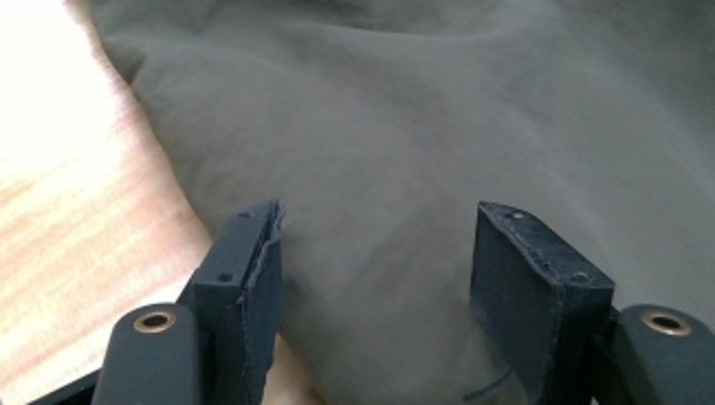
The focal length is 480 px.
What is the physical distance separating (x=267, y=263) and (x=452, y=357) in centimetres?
4.5

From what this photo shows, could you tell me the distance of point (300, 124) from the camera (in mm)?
140

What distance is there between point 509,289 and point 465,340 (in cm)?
2.3

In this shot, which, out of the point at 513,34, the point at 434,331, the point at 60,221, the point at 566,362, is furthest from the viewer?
the point at 513,34

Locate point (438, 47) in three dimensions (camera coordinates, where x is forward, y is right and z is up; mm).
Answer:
(172, 29, 55)

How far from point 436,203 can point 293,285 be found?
0.048 metres

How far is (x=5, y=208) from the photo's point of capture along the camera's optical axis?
0.135 meters

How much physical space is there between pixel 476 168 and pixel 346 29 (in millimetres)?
70

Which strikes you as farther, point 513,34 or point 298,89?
point 513,34

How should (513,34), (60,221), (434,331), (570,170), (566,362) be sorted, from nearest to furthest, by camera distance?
(566,362), (434,331), (60,221), (570,170), (513,34)

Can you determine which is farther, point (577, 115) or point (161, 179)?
point (577, 115)

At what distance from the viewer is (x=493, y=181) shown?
0.470 ft

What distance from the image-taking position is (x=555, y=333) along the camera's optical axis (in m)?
0.072

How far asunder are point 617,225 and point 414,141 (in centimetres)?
6.5

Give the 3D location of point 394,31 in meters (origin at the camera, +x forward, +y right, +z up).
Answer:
(0.175, 0.013, 0.062)

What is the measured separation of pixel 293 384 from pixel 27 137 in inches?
4.57

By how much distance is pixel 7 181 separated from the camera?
0.457 feet

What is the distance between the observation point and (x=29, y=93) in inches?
6.21

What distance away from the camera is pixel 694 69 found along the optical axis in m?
0.194

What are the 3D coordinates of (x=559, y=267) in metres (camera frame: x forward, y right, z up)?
(0.075, 0.031, -0.010)

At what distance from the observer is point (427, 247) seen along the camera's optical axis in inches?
4.73

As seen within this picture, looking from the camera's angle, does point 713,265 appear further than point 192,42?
No

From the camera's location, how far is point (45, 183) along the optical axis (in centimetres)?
14.1
